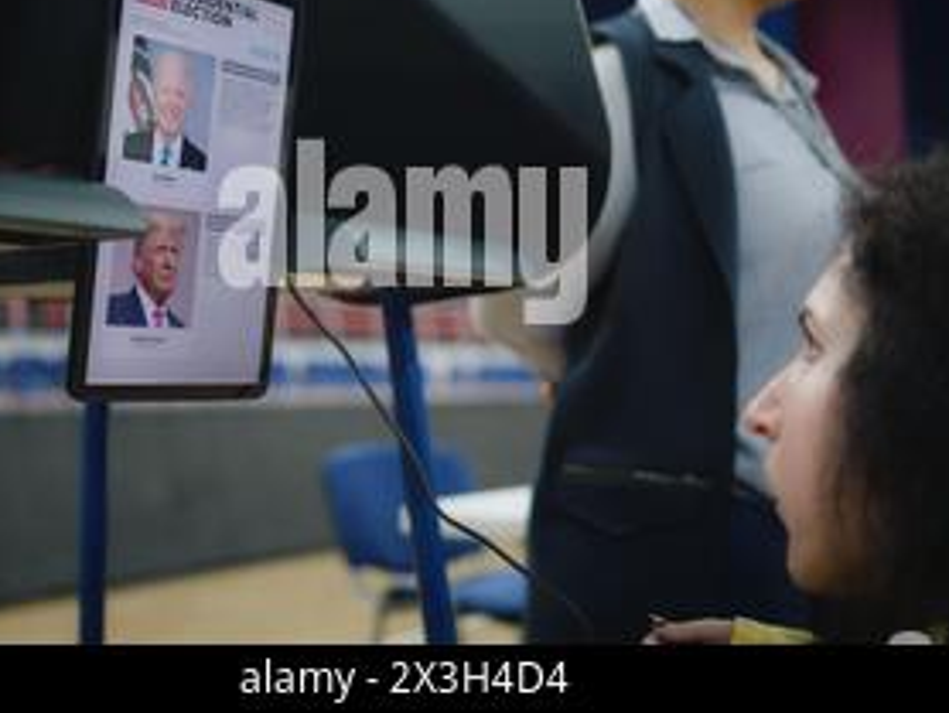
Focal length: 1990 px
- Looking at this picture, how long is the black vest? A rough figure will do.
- about 67 cm
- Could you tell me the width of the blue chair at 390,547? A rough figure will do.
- about 38 cm
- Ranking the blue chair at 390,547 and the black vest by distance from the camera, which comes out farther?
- the blue chair
